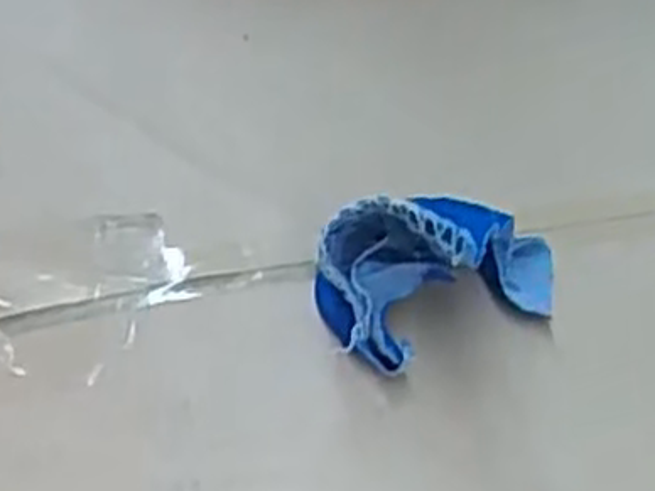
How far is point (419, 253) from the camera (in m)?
0.288
